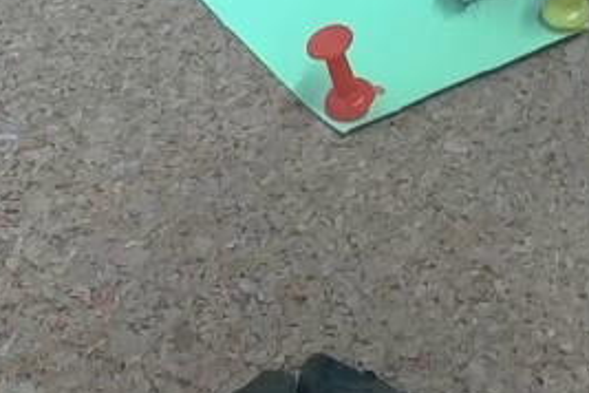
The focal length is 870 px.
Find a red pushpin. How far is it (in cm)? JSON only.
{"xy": [351, 96], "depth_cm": 13.2}
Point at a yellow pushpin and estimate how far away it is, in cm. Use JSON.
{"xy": [568, 9], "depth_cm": 14.3}
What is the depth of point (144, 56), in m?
0.141
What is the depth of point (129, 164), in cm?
12.8
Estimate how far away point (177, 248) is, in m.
0.119
